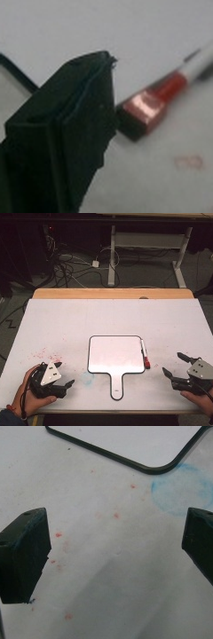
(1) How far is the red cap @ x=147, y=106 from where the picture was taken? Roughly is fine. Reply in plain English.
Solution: The camera is 195 mm from the red cap @ x=147, y=106.
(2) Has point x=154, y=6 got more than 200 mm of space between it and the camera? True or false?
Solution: true
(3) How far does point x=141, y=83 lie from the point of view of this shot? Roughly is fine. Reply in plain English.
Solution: Around 214 mm.
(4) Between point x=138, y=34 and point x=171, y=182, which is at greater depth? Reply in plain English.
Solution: Point x=138, y=34 is further.
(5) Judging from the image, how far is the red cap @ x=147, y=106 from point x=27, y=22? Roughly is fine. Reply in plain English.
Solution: It's about 99 mm.
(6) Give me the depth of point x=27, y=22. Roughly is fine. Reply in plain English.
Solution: It's 247 mm away.
